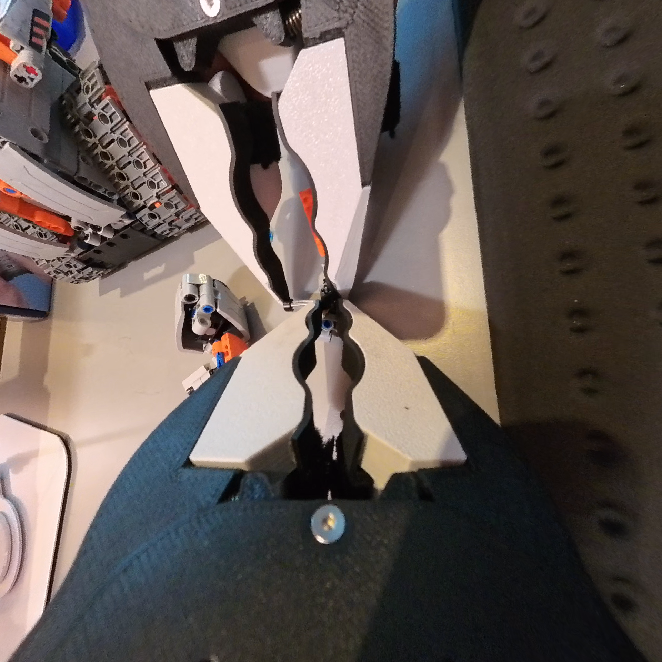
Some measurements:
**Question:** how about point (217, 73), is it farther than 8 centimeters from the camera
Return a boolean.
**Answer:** true

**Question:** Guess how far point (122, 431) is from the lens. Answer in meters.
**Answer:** about 0.22 meters

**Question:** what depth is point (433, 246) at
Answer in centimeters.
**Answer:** about 14 centimeters

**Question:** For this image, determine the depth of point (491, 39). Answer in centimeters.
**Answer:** about 12 centimeters

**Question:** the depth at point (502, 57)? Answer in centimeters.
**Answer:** about 12 centimeters

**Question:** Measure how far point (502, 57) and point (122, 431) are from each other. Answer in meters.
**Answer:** about 0.33 meters

